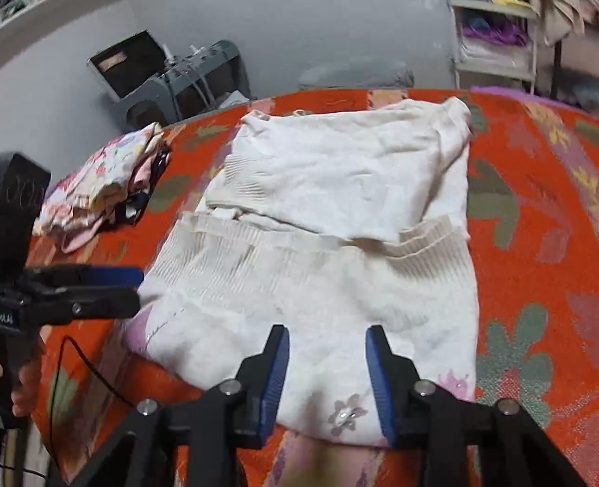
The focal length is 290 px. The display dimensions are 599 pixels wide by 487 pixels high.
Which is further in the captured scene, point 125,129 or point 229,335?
point 125,129

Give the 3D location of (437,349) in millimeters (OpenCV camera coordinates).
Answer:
(79, 61, 141)

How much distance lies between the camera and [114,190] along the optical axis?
365 mm

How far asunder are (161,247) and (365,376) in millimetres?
277

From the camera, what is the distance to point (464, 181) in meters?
0.224

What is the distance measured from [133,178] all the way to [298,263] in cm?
33.7

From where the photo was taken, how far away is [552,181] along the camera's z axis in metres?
0.198

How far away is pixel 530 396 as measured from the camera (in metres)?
0.111

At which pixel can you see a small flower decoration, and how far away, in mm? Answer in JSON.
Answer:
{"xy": [348, 415], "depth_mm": 140}

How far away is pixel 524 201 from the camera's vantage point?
198mm

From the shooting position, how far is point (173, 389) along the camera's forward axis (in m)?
0.189

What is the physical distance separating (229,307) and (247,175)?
0.143 meters

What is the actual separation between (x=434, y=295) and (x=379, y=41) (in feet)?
3.716

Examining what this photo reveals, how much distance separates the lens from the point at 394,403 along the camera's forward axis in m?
0.067

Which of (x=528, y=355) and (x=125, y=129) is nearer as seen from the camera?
(x=528, y=355)

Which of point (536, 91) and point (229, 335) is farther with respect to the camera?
point (536, 91)

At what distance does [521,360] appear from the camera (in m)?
0.128

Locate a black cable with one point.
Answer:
[102,380]

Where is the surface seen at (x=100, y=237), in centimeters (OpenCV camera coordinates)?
(-34.6, -1.6, 40.2)
